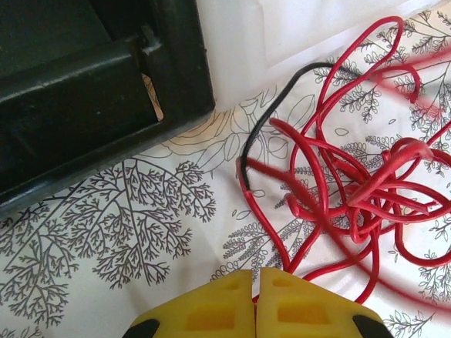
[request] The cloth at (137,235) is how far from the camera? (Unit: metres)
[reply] 0.101 meters.
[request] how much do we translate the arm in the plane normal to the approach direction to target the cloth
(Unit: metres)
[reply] 0.040 meters left, then 0.009 meters up.
